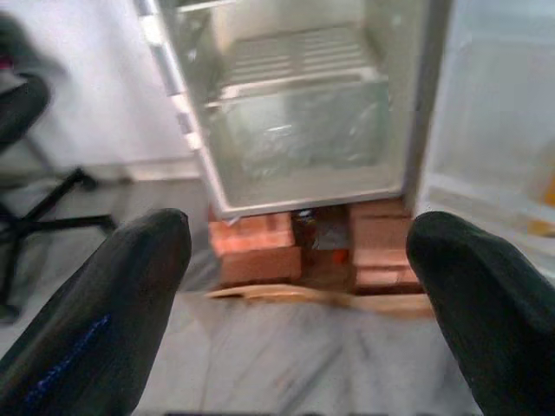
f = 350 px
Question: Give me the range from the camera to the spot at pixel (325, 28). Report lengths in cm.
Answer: Maybe 84.5 centimetres.

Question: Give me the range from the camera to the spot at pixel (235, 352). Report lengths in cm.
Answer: Maybe 81.1 centimetres.

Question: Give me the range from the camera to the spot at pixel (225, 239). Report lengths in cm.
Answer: Maybe 89.3 centimetres.

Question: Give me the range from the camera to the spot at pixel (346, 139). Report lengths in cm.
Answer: Maybe 80.1 centimetres.

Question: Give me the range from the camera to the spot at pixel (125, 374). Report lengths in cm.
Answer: Maybe 6.6 centimetres.

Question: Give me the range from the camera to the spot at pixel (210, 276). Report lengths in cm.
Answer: Maybe 96.6 centimetres.

